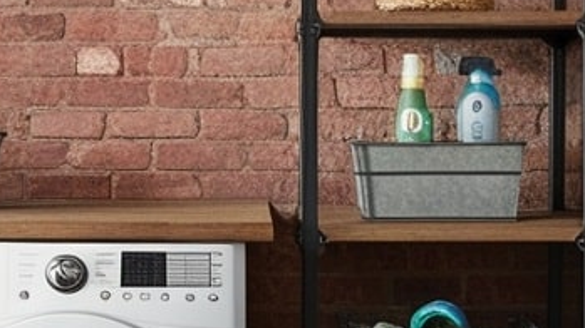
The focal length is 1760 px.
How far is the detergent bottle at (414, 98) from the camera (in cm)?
347.9
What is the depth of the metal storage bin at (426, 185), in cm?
340.6
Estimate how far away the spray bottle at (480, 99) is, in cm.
349.2
